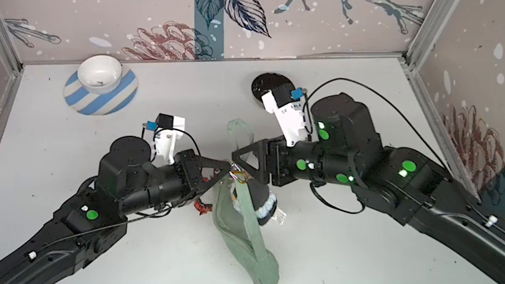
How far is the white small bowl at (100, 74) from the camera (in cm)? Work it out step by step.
Physical span ≈ 12.0 cm
Edges: (77, 74), (122, 74)
Span in pixels = 122 − 77 = 45 px
Focal length ≈ 420 px
Depth = focal length × physical span ÷ span in pixels = 420 × 12.0 ÷ 45 = 112.0 cm
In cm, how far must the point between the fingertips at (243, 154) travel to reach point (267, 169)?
9.3
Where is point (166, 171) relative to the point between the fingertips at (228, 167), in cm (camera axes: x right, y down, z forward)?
-10.0, -0.5, -6.6
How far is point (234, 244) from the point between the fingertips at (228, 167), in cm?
14.5
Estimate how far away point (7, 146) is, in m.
1.059
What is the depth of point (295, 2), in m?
1.170
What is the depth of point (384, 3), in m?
1.173
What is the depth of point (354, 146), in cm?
52.9
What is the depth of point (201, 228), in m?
0.868
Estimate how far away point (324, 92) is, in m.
1.153
